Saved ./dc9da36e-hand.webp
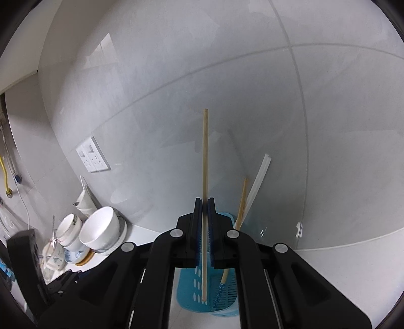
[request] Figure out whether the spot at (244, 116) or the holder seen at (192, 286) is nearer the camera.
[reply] the spot at (244, 116)
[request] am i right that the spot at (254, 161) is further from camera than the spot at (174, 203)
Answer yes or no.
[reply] no
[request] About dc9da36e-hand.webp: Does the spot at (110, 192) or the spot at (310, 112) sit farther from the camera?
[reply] the spot at (110, 192)
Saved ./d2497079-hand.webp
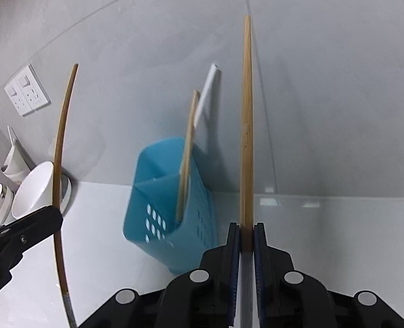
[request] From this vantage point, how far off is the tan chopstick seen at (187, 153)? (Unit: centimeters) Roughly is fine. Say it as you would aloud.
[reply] twenty-seven centimetres
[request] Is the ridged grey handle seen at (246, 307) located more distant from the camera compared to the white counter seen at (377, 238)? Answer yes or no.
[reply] no
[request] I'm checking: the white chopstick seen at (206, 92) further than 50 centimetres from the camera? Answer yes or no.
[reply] no
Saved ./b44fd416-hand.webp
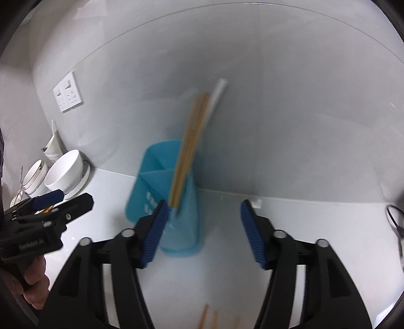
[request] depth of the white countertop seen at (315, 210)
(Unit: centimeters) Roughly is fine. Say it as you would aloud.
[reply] twenty-six centimetres
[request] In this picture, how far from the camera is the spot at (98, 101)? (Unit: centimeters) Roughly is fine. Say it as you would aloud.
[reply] twenty-five centimetres
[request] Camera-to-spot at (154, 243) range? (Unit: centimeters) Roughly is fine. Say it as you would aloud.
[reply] eight centimetres
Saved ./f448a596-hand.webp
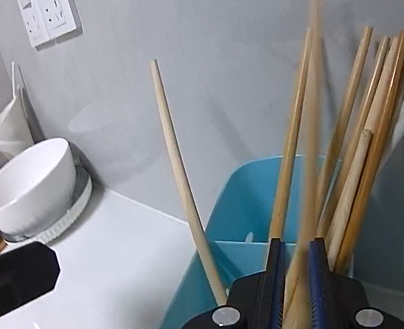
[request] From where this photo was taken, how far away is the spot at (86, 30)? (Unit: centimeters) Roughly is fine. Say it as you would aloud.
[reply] thirty-one centimetres
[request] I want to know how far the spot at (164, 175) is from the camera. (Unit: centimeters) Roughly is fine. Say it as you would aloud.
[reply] thirty-seven centimetres
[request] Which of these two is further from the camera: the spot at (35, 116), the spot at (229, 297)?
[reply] the spot at (35, 116)
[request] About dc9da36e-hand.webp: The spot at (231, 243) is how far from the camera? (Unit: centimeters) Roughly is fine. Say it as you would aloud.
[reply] seven centimetres
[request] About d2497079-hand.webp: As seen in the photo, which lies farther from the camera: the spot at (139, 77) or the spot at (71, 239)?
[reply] the spot at (71, 239)
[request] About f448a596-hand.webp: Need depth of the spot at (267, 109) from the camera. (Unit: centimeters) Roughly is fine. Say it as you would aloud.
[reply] twenty-two centimetres
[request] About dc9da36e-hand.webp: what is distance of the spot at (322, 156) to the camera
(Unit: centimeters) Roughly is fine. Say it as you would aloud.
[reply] thirteen centimetres
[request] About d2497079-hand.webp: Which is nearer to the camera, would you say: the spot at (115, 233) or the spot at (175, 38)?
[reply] the spot at (175, 38)
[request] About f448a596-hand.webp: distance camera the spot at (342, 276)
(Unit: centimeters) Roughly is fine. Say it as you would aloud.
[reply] nine centimetres
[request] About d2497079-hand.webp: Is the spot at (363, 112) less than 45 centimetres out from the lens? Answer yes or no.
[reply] yes
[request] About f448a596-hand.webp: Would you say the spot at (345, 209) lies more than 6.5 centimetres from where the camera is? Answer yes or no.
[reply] yes
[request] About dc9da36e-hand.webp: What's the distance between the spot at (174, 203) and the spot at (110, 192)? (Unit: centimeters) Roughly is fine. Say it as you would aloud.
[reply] twenty-five centimetres
